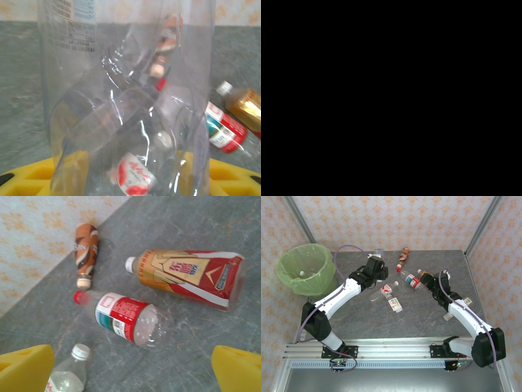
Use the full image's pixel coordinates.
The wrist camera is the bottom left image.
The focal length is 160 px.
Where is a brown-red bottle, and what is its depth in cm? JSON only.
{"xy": [85, 253], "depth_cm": 38.7}
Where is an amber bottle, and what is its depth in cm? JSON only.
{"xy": [187, 274], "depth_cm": 20.4}
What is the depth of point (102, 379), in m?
0.30
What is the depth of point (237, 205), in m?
0.26
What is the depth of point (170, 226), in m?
0.33
